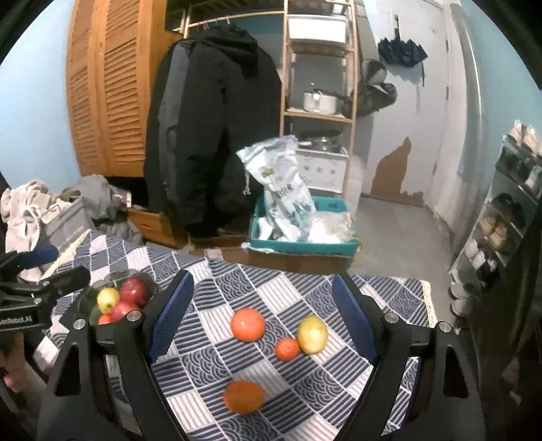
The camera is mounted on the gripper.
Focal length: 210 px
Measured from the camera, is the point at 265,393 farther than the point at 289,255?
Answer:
No.
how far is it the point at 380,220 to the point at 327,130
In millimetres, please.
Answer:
838 mm.
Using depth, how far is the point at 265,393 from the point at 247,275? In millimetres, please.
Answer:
273 mm.
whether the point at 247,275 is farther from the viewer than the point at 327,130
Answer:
No.
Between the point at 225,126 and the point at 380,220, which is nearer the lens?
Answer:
The point at 225,126.
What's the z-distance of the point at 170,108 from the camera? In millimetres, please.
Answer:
601 mm.
